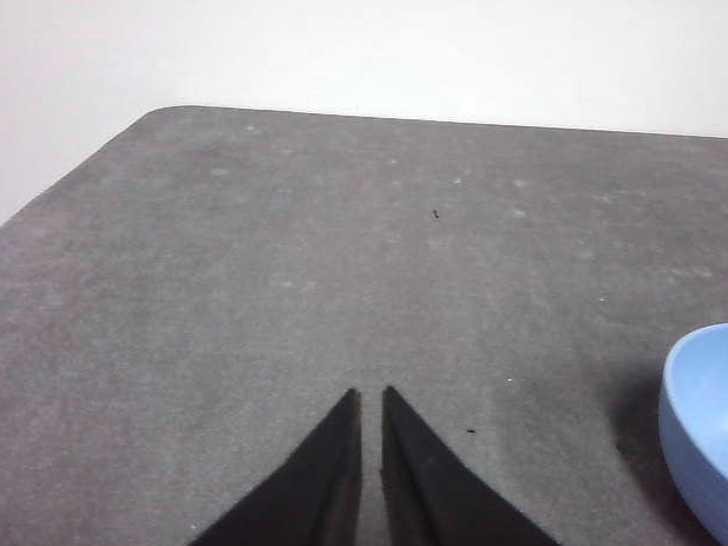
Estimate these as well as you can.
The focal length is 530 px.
What's the camera's distance to point x=400, y=439? Close to 0.096m.
In this picture, how far from the camera is the blue bowl located at x=708, y=428? The depth is 0.261m.
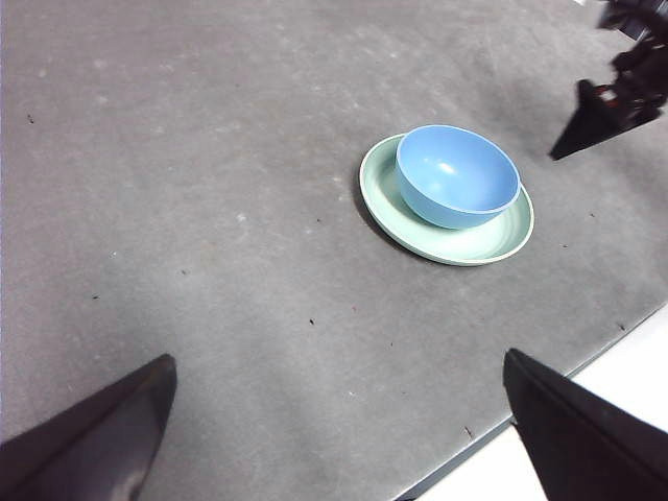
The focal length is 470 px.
What's the camera's distance to the bowl located at x=457, y=175? Close to 0.550m.
In this picture, how far from the camera is point x=252, y=306? The depth is 0.417m.
